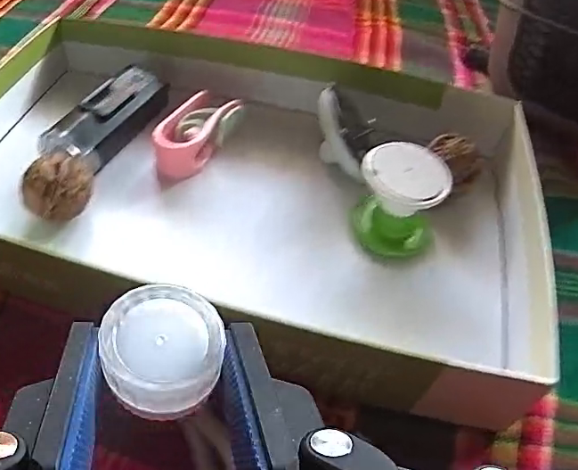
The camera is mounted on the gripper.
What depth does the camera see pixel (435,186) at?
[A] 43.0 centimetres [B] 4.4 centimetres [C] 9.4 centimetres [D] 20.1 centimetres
[D] 20.1 centimetres
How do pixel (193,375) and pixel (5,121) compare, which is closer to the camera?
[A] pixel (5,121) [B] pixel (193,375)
[B] pixel (193,375)
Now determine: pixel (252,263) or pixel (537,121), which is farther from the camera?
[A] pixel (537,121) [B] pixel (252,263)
[A] pixel (537,121)
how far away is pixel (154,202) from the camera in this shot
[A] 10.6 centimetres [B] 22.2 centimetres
[B] 22.2 centimetres
